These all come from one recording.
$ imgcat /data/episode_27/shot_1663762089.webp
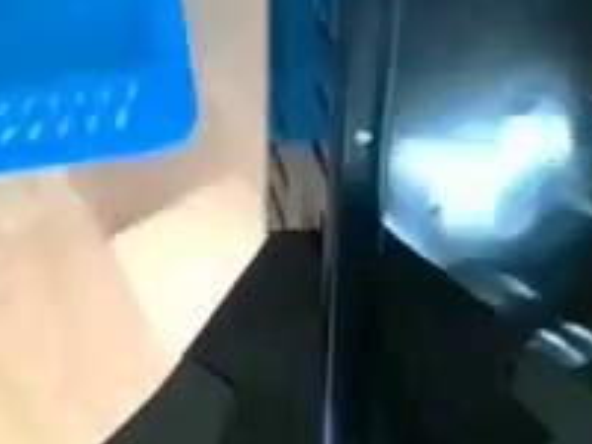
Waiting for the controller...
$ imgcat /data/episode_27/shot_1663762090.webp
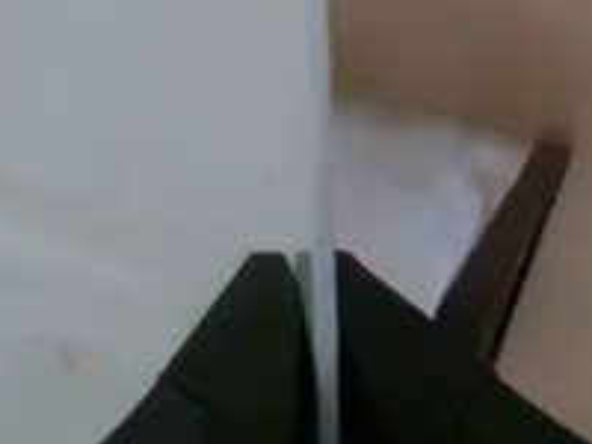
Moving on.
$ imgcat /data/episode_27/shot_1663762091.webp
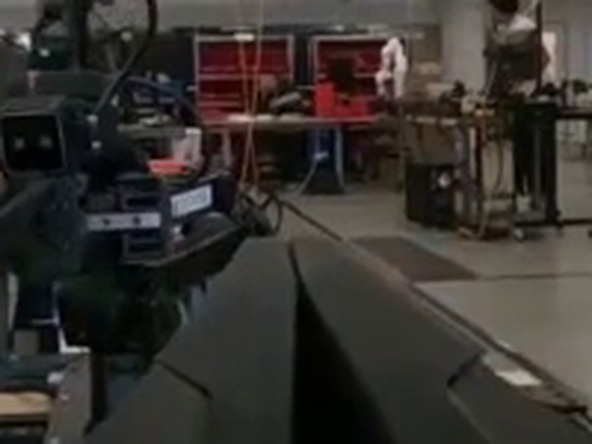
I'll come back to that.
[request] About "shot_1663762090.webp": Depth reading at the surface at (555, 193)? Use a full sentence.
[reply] The surface at (555, 193) appears at a camera distance of 368 millimetres.
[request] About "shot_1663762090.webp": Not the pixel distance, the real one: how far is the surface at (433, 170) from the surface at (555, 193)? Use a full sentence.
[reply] The actual distance between the surface at (433, 170) and the surface at (555, 193) is close to 45 millimetres.
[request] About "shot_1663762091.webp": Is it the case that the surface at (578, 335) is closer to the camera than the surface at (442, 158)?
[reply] Yes
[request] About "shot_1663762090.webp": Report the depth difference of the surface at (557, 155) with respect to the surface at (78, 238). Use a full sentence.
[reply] Measured from the camera, the surface at (557, 155) sits behind the surface at (78, 238) by 144 millimetres.
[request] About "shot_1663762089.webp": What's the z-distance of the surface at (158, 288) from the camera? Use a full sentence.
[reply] The surface at (158, 288) has a depth from the camera of 277 millimetres.
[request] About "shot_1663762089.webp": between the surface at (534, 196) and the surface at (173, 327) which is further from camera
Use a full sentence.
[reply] Comparing the surface at (173, 327) and the surface at (534, 196), the more distant object is the surface at (173, 327).
